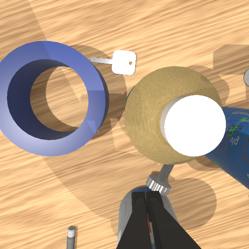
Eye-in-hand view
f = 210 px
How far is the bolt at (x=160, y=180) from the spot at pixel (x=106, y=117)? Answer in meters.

approx 0.097 m

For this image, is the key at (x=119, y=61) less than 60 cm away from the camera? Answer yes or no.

Yes.

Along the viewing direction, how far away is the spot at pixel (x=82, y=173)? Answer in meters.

The camera is 0.260 m from the spot at pixel (x=82, y=173).

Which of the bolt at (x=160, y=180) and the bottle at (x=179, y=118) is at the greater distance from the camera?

That would be the bolt.

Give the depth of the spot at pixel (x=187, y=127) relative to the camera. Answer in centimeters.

10.1 cm.

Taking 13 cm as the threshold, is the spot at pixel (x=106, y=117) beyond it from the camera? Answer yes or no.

Yes.

